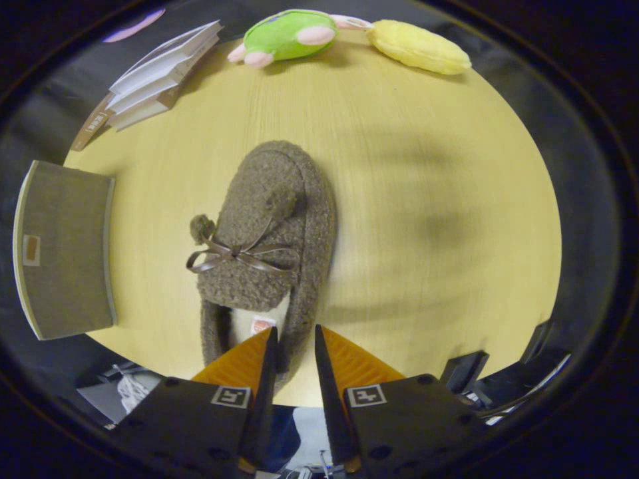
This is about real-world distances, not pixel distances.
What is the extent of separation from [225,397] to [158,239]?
0.239 metres

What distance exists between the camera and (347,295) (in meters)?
0.201

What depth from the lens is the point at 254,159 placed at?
149 mm

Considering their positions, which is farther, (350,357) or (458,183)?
(458,183)

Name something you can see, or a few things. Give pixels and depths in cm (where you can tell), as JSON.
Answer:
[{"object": "brown fuzzy slipper", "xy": [270, 233], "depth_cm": 12.9}, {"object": "yellow plush", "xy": [420, 46]}, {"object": "green plush toy", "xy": [287, 34]}, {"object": "round pale-wood table", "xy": [443, 199], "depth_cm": 20.9}, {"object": "grey fabric storage box", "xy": [64, 249]}]

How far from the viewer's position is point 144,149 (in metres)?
0.233

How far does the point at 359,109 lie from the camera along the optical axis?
0.732 ft

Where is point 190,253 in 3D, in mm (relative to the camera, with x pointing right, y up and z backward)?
(-141, -17, -210)

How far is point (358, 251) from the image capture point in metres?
0.206

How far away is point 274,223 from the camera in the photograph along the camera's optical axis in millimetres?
131

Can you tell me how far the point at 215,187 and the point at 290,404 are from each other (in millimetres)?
309

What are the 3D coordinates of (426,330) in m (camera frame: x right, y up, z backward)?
(0.118, -0.111, -0.196)

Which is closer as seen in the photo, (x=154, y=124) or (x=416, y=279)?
(x=416, y=279)

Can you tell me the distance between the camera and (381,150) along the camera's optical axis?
8.52 inches

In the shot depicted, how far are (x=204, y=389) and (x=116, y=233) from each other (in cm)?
31.6

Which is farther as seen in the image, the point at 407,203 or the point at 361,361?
the point at 407,203

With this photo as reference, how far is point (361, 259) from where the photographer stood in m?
0.205

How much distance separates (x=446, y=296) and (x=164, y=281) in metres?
0.323
